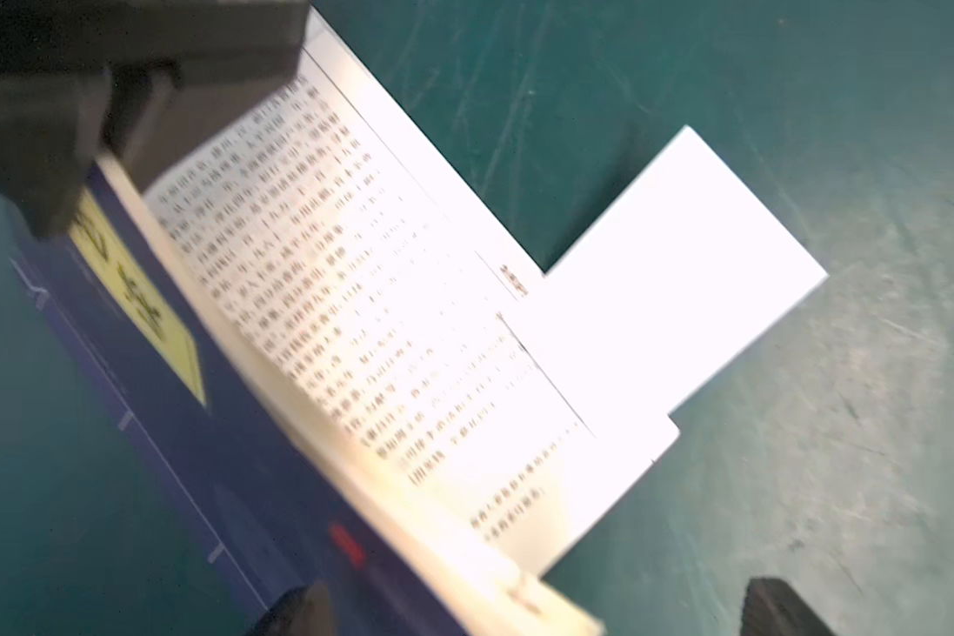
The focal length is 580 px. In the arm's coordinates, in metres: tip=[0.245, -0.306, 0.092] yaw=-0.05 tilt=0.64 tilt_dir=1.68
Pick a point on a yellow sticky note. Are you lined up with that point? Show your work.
Yellow sticky note: at (95, 239)
Where the gripper would land, going straight down: (574, 466)
Offset right in the picture ≈ -0.089 m
Offset up in the picture ≈ 0.053 m
Picture right, in the arm's axes = (cos(yaw), sin(yaw)) = (cos(-0.05), sin(-0.05)) = (0.999, -0.050)
Picture up, in the arm's axes = (-sin(yaw), cos(yaw)) = (0.050, 0.999)
Move = offset right × picture right + offset up × picture up = -0.089 × (0.999, -0.050) + 0.053 × (0.050, 0.999) = (-0.086, 0.057) m
New position = tip + move = (0.245, -0.306) + (-0.086, 0.057) = (0.159, -0.249) m
Length of the move = √((-0.086)² + 0.057²) = 0.103 m
Lined up (within 0.02 m)? 0.103 ≥ 0.02, so no
